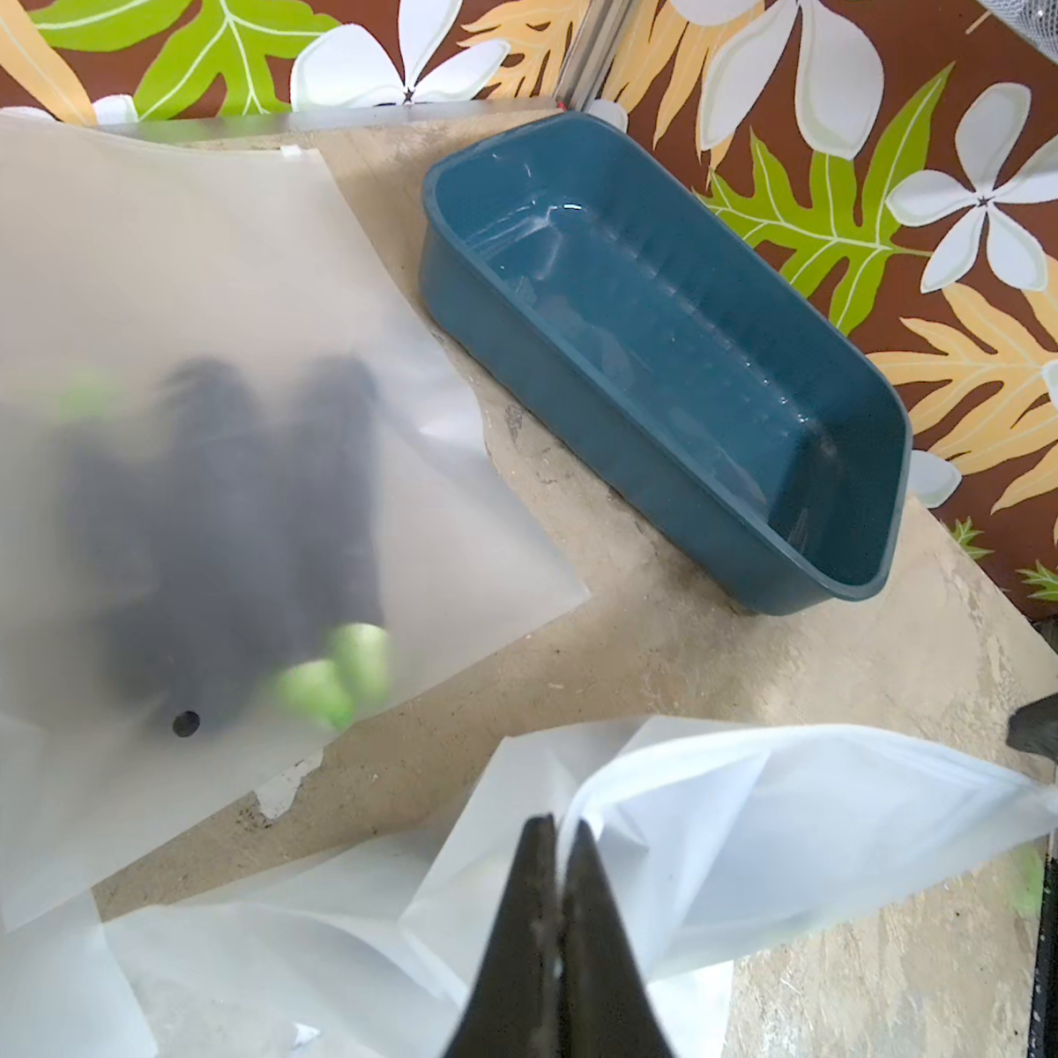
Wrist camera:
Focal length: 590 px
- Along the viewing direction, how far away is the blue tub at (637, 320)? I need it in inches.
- Maybe 19.1 inches.
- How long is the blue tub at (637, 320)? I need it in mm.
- Best guess, 349 millimetres.
